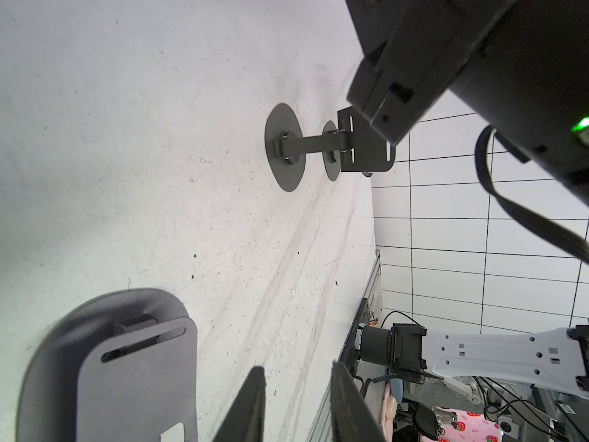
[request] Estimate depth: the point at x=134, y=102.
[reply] 14.2 centimeters
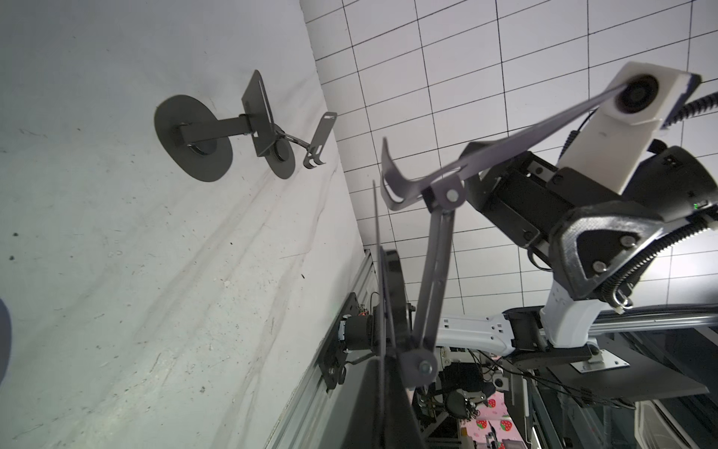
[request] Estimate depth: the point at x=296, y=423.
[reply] 35.9 centimeters
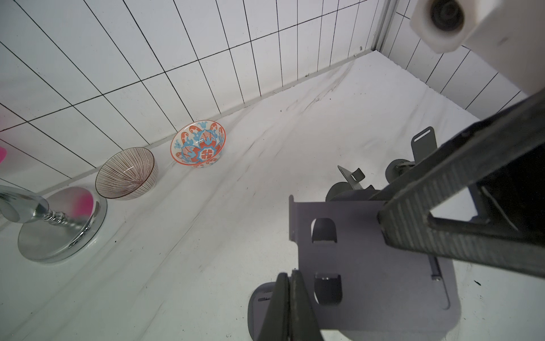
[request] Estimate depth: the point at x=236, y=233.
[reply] 36.9 centimeters
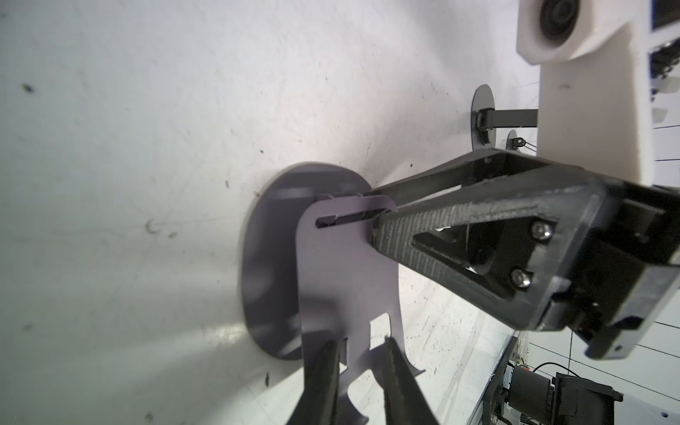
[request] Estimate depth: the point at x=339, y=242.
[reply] 9.4 centimeters
